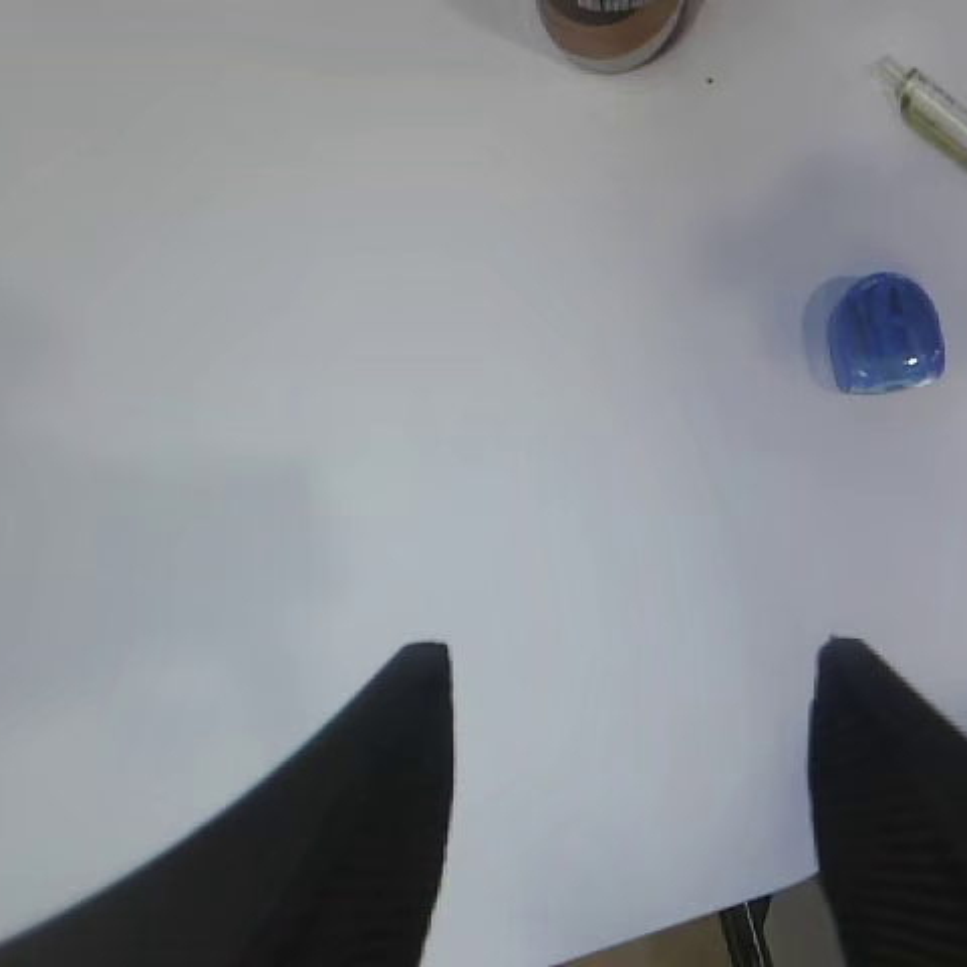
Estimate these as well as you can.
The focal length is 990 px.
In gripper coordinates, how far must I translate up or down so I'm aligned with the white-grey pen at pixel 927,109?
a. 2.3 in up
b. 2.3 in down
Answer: a.
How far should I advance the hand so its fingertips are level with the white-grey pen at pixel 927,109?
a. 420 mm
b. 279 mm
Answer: b.
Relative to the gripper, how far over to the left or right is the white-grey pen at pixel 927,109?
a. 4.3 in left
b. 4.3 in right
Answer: b.
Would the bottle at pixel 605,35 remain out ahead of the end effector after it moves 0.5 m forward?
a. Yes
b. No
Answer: b.
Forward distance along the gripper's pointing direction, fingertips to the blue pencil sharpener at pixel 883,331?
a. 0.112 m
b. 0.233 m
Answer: b.
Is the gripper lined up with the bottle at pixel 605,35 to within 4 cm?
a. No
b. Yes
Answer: a.
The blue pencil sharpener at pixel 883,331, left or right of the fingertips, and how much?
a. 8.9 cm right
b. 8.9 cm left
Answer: a.
